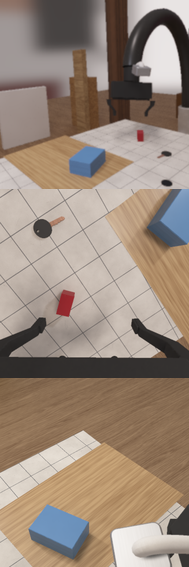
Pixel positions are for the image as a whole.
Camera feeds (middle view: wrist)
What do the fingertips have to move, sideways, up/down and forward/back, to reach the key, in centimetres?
left by 6.5 cm, up by 10.4 cm, forward by 8.9 cm
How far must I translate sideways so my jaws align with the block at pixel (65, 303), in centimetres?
left by 3.5 cm
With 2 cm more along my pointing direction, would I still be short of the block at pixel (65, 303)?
yep
